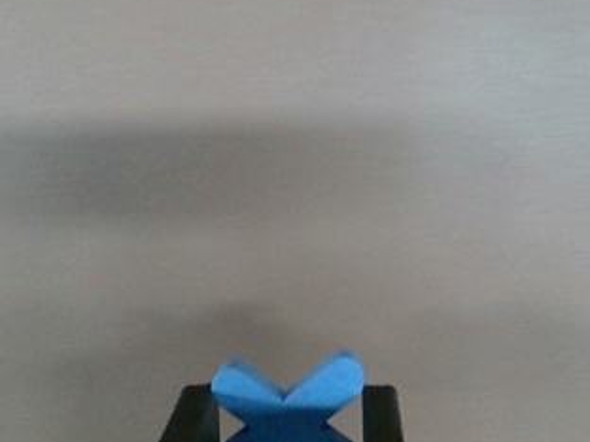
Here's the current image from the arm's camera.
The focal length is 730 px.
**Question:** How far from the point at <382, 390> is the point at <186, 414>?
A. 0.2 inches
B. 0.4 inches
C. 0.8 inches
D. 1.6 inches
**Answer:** D.

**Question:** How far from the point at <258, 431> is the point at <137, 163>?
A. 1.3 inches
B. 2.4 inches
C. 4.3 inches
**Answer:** C.

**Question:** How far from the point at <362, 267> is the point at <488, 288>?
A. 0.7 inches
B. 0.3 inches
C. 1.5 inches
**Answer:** C.

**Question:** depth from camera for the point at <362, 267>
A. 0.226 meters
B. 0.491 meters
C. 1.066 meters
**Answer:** A.

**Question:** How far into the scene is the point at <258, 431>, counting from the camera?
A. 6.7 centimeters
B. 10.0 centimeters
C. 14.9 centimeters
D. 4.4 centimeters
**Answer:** C.

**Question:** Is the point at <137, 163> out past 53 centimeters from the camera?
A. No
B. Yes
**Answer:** A.

